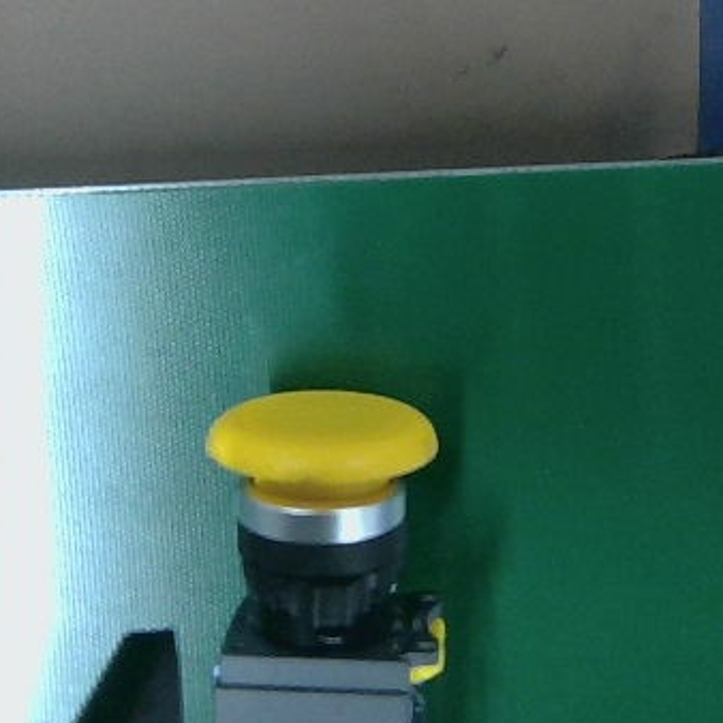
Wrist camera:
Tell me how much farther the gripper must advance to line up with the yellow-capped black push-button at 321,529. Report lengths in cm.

about 0.8 centimetres

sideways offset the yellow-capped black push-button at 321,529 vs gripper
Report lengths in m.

left: 0.025 metres

